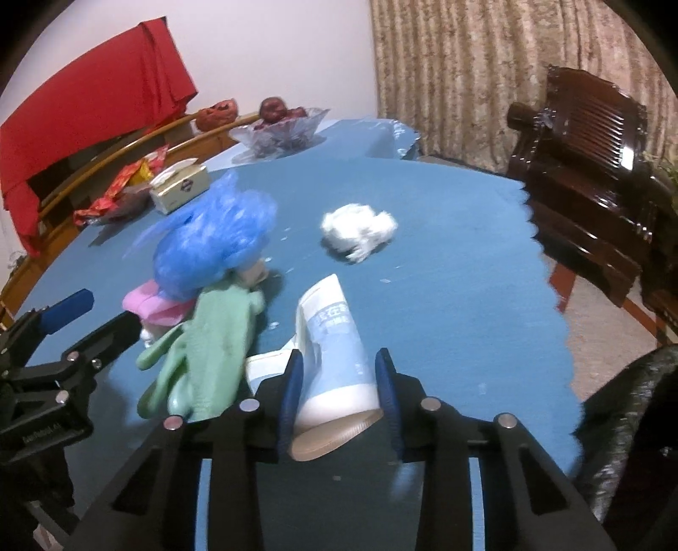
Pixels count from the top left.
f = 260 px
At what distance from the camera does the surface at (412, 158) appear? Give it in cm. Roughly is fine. 87 centimetres
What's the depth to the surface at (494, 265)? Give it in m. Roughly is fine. 0.21 metres
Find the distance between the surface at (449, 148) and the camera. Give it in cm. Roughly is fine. 182 centimetres
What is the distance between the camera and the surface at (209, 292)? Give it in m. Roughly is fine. 0.15 metres
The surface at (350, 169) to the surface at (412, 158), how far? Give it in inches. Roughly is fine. 25 inches
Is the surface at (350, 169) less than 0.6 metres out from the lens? Yes
